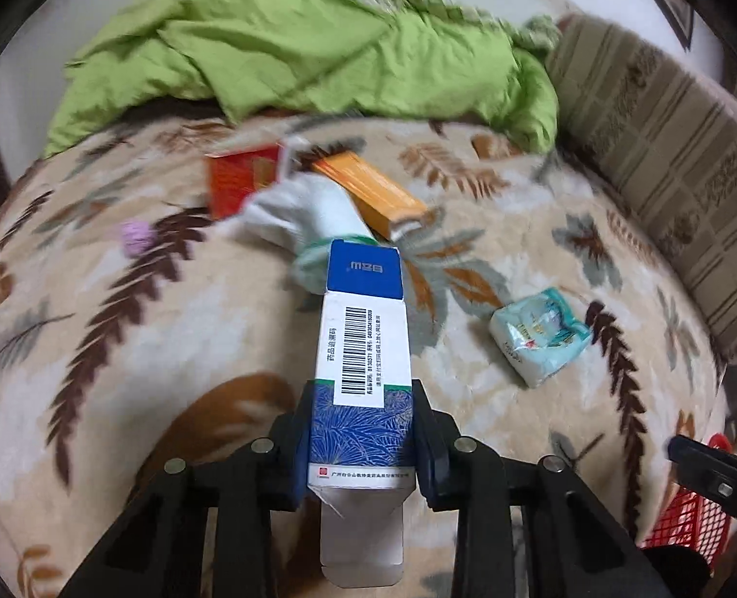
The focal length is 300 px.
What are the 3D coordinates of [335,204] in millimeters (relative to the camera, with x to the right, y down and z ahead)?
(-20, -57, 175)

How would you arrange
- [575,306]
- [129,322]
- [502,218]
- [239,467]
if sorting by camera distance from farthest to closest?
1. [502,218]
2. [575,306]
3. [129,322]
4. [239,467]

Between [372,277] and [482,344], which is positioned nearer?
[372,277]

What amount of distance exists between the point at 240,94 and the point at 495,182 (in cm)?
36.8

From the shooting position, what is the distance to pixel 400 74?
411 millimetres

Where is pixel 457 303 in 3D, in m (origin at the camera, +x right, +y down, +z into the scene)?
(0.062, 0.003, 0.202)

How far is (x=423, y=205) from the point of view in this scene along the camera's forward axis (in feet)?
0.751

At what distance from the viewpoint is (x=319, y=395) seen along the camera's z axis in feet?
0.322

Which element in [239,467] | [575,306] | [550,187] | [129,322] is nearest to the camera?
[239,467]

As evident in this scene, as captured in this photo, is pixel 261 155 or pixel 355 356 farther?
pixel 261 155

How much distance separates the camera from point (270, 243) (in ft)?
0.683

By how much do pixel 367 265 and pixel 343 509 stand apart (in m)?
0.105

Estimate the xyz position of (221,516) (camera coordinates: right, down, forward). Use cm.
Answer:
(-3.3, 4.9, 4.7)

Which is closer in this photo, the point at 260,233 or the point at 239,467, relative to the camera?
the point at 239,467

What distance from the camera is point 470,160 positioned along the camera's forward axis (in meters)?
0.370

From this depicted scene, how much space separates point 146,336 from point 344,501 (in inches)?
5.86

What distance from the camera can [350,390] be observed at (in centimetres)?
10.0

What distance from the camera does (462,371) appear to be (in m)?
0.167

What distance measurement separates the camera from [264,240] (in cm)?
20.9

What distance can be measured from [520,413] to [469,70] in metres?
0.565

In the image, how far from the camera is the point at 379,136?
37.0cm

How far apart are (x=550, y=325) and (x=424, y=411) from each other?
0.133 metres

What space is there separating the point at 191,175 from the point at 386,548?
0.338 metres
